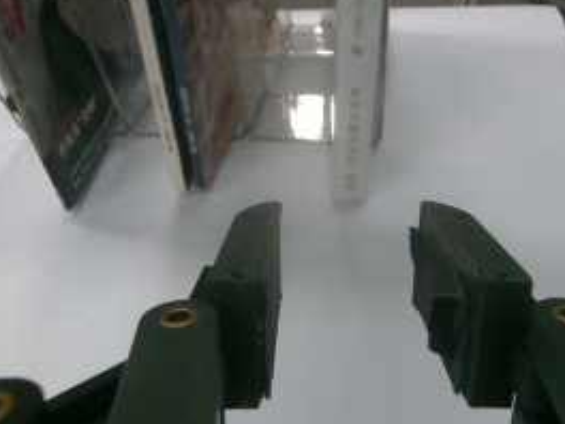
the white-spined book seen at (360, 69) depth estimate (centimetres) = 18.5
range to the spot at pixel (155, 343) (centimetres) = 6.4
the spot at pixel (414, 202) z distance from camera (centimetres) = 24.6
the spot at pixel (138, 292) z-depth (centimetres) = 23.2
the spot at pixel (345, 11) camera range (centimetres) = 16.8
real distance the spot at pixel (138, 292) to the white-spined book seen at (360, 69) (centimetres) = 14.8
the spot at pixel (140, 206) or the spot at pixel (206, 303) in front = spot at pixel (206, 303)
